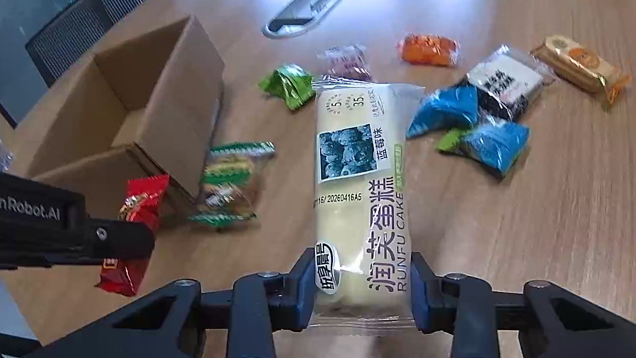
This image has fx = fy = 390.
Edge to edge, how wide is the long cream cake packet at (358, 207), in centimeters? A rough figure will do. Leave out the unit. 3
